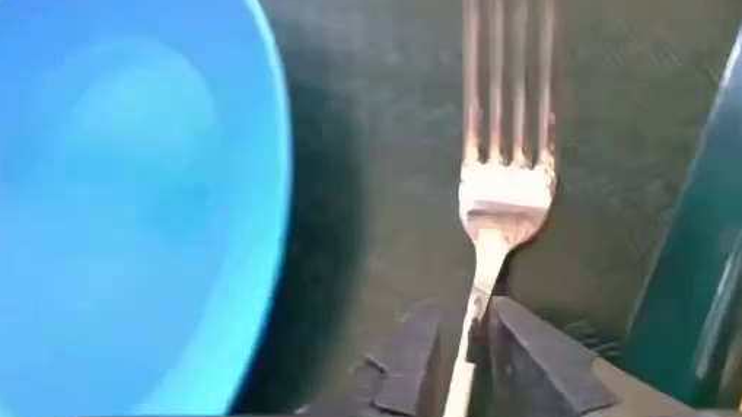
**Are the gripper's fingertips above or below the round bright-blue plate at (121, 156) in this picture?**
In the picture, the gripper's fingertips are below the round bright-blue plate at (121, 156).

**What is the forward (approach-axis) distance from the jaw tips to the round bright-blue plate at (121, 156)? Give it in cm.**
It's 10.1 cm.

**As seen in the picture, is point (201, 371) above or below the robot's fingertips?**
In the picture, point (201, 371) is below the robot's fingertips.

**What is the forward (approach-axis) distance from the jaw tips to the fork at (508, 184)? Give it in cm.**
It's 3.2 cm.

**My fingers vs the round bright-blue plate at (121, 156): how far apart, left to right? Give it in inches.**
Looks like 5.5 in to the left.

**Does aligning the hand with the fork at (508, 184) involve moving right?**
Yes

